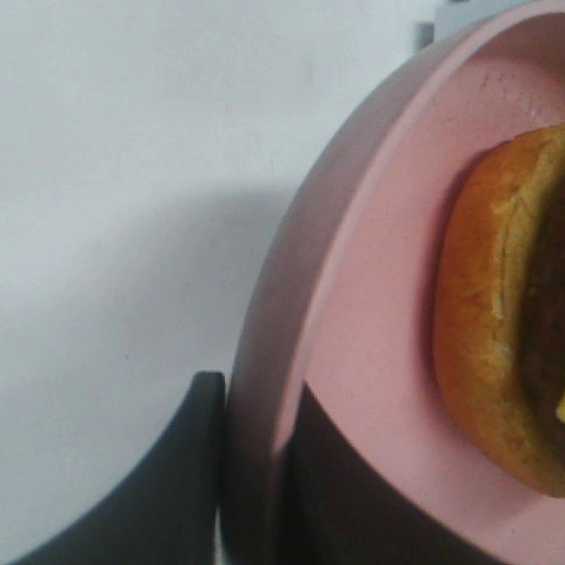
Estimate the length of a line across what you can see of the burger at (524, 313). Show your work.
Real size ~ 8.5 cm
Edges: (517, 477), (532, 132)
Apparent size = sqrt((532 - 517)**2 + (477 - 132)**2) = 345 px
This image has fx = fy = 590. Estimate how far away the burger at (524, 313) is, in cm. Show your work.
Depth = focal length * real size / apparent size = 590 * 8.5 / 345 = 14.5 cm
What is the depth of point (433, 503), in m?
0.16
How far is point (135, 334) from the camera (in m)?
0.29
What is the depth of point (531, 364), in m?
0.13
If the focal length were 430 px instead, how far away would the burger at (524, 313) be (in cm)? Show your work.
Depth = focal length * real size / apparent size = 430 * 8.5 / 345 = 10.6 cm
